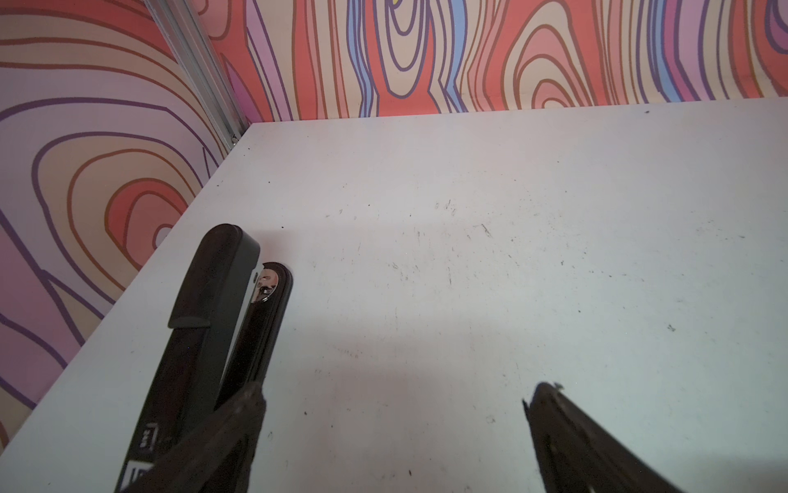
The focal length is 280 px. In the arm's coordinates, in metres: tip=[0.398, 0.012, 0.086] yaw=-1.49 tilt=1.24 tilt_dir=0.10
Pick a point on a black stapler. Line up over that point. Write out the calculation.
Black stapler: at (213, 298)
Spot straight below the gripper: (406, 444)
Offset right in the image ≈ -0.104 m
Offset up in the image ≈ 0.057 m
Image right, in the arm's axes = (cos(yaw), sin(yaw)) = (cos(-1.49), sin(-1.49)) = (0.081, -0.997)
Image up, in the arm's axes = (-sin(yaw), cos(yaw)) = (0.997, 0.081)
Move = offset right × image right + offset up × image up = -0.104 × (0.081, -0.997) + 0.057 × (0.997, 0.081) = (0.048, 0.108) m
New position = tip + move = (0.398, 0.012) + (0.048, 0.108) = (0.446, 0.120) m
Length of the move = √(0.048² + 0.108²) = 0.118 m
Lined up to begin with (within 0.02 m)? 0.118 ≥ 0.02, so no
